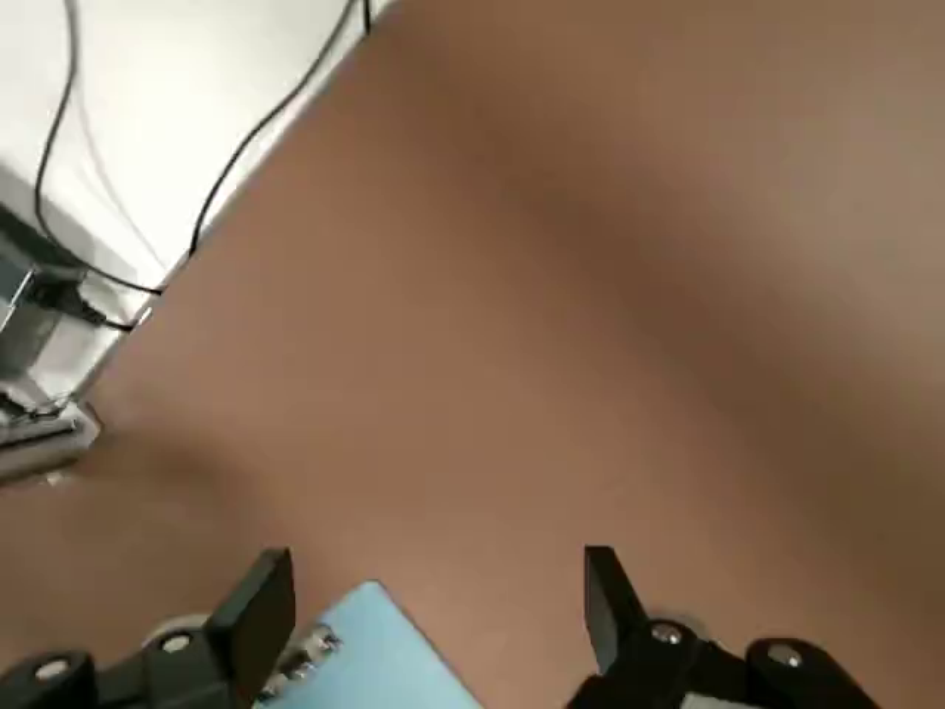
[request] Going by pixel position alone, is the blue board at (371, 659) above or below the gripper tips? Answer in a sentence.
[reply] The blue board at (371, 659) appears below the gripper tips in the photo.
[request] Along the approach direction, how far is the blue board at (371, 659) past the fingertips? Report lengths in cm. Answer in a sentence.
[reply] The fingertips would come level with the blue board at (371, 659) after a forward move of 30.5 centimetres.
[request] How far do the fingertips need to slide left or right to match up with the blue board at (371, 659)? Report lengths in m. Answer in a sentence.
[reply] The side offset from the fingertips to the blue board at (371, 659) works out to 0.081 metres to the left.
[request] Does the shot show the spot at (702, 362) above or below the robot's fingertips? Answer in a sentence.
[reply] The spot at (702, 362) appears above the robot's fingertips in the shot.
